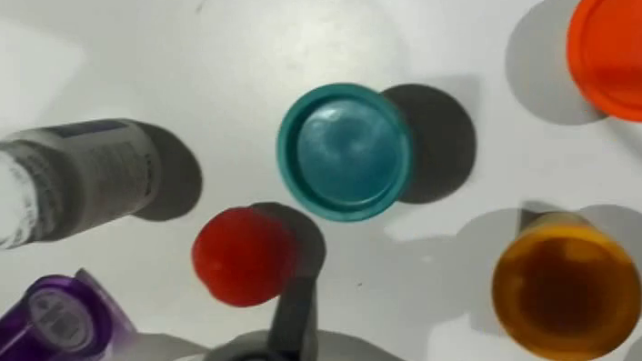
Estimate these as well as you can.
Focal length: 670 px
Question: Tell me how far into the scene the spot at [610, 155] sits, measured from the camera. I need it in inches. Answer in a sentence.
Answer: The spot at [610, 155] sits 10.4 in from the camera.

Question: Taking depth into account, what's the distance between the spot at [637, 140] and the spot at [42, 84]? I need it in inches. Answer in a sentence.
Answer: The direct distance between the spot at [637, 140] and the spot at [42, 84] works out to 10.9 in.

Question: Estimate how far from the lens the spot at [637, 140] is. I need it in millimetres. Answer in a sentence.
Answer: Along the camera's viewing axis, the spot at [637, 140] is 260 mm out.

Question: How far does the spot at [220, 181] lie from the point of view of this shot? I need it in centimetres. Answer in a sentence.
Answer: The range from the camera to the spot at [220, 181] is 32.1 cm.

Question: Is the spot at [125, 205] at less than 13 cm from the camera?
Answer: no

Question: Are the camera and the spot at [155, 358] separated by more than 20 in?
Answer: no

